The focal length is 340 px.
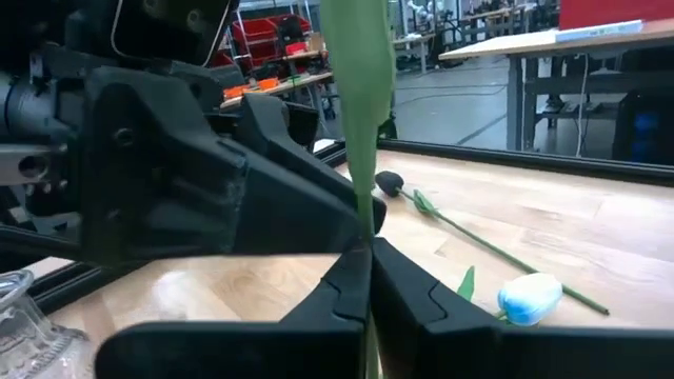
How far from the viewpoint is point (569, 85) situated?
2.262 metres

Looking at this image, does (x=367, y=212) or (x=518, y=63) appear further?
(x=518, y=63)

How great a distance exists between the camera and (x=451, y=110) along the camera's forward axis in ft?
13.358

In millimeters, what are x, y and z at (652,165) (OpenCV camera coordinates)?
(393, -32, 422)

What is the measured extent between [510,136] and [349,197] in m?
2.472

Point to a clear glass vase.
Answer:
[25, 337]

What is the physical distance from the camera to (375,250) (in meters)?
0.094

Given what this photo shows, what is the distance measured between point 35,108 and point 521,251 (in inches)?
15.32

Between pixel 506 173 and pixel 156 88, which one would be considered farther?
pixel 506 173

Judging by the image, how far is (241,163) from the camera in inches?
3.81

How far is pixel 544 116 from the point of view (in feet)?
8.459

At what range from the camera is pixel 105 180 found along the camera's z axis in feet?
0.311

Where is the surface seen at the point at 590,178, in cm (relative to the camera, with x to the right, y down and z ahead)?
(34.1, -1.8, 45.7)

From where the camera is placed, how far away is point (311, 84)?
337.9 cm

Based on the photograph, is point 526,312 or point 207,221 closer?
point 207,221

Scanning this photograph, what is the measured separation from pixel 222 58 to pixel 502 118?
3.343 m

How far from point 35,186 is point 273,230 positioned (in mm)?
69

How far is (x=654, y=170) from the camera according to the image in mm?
413
